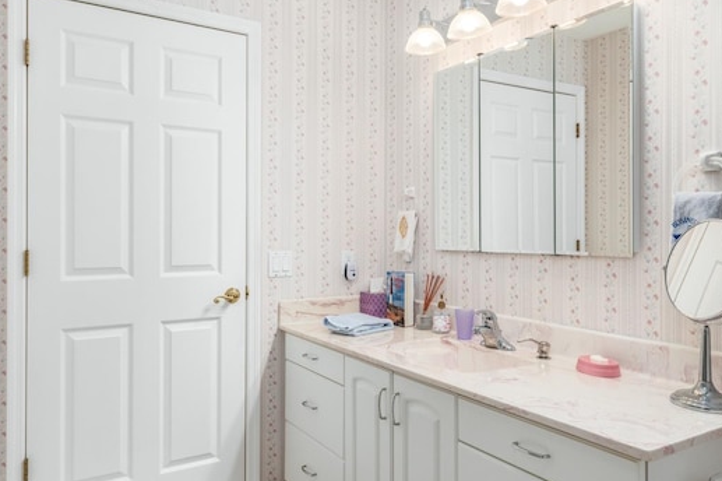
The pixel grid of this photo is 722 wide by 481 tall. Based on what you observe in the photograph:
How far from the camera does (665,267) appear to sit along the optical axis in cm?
151

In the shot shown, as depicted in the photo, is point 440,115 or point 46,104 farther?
point 440,115

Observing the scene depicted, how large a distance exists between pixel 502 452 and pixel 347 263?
4.90 ft

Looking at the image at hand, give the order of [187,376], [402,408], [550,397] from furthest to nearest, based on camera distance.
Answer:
[187,376] > [402,408] > [550,397]

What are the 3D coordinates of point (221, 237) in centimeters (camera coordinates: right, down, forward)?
(-63, -2, 250)

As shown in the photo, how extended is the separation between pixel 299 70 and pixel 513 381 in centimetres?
180

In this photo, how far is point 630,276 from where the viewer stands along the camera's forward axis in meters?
1.75

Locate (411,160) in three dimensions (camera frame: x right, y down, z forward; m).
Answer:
(0.25, -0.41, 2.77)

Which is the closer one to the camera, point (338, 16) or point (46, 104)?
point (46, 104)

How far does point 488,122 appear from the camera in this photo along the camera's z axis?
2.30 meters

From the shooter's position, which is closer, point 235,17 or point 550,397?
point 550,397

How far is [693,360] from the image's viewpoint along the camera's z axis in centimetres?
154

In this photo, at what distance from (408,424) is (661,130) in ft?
3.99

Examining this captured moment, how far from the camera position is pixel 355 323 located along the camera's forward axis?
238 cm

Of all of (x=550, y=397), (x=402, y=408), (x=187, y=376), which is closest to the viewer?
(x=550, y=397)

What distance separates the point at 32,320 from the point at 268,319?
95 cm

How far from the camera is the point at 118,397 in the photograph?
231cm

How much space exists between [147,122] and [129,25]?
0.40m

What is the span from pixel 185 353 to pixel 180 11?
148cm

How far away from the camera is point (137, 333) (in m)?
2.34

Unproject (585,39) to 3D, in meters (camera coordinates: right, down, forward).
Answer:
(0.77, -0.69, 1.86)

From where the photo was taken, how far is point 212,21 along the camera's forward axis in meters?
2.46

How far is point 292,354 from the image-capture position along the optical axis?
2.57m
